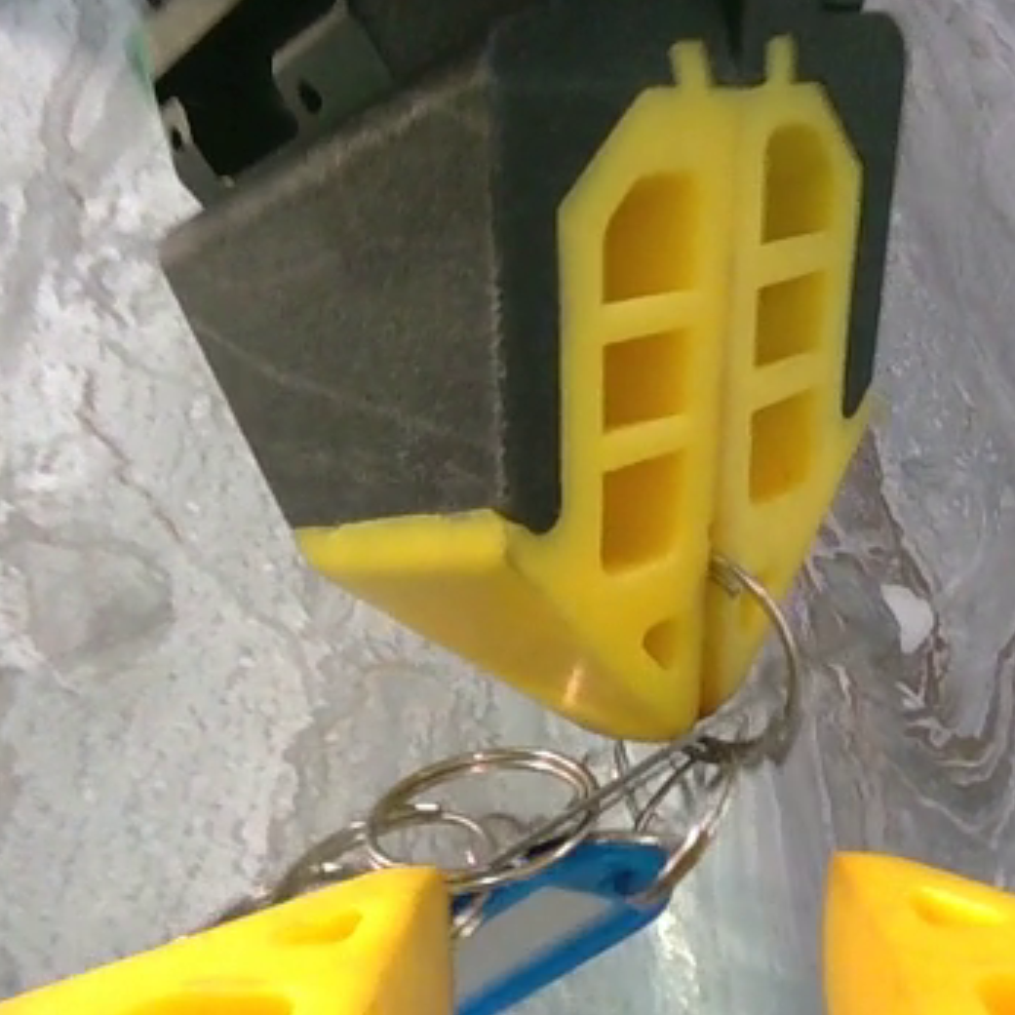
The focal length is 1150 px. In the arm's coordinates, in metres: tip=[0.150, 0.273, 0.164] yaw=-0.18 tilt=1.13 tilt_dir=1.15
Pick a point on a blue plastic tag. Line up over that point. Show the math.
Blue plastic tag: pixel (548, 922)
Spot straight below the gripper: (488, 1001)
Offset right in the image ≈ 0.005 m
Offset up in the image ≈ 0.008 m
Image right, in the arm's axes = (cos(yaw), sin(yaw)) = (cos(-0.18), sin(-0.18)) = (0.984, -0.179)
Image up, in the arm's axes = (-sin(yaw), cos(yaw)) = (0.179, 0.984)
Move = offset right × image right + offset up × image up = 0.005 × (0.984, -0.179) + 0.008 × (0.179, 0.984) = (0.006, 0.007) m
New position = tip + move = (0.150, 0.273) + (0.006, 0.007) = (0.156, 0.280) m
Distance to move = √(0.006² + 0.007²) = 0.009 m
Already lined up (within 0.02 m)? 0.009 < 0.02, so yes
